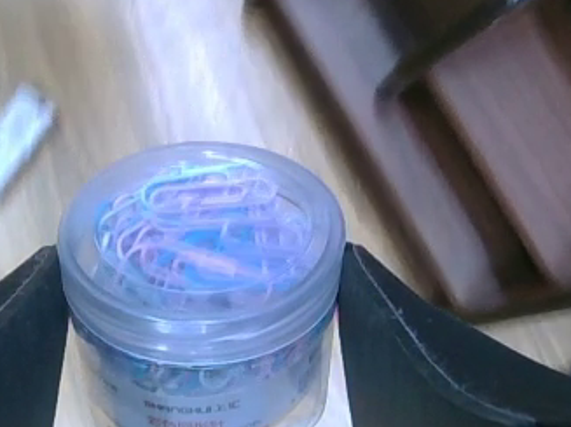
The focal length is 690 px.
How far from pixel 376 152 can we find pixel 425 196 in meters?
0.03

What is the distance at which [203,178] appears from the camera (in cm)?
14.9

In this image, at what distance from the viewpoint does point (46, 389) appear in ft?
0.39

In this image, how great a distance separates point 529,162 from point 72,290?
193 mm

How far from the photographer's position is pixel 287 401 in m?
0.14

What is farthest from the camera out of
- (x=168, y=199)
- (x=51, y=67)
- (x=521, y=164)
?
(x=51, y=67)

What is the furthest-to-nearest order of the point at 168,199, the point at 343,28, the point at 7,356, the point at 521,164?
the point at 343,28
the point at 521,164
the point at 168,199
the point at 7,356

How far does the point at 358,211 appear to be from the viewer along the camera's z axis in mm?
346

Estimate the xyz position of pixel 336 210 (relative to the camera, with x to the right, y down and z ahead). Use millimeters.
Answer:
(10, -1, 144)

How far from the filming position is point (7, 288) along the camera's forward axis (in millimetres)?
116

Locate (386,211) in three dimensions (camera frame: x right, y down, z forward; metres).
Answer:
(0.050, -0.001, 0.348)

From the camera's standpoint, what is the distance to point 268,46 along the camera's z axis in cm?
34.8

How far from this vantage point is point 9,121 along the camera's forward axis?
0.32 metres

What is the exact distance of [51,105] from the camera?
0.33m

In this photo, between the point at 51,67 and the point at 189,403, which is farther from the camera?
the point at 51,67

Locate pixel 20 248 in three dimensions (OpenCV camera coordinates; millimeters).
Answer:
(-128, 17, 323)

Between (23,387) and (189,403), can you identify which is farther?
(189,403)

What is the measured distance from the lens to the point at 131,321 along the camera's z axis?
0.12m

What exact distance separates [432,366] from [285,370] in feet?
0.17

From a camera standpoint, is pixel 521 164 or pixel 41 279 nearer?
pixel 41 279

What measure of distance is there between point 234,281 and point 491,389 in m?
0.06

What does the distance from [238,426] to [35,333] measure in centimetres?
4.5

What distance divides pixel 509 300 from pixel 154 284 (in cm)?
18.9
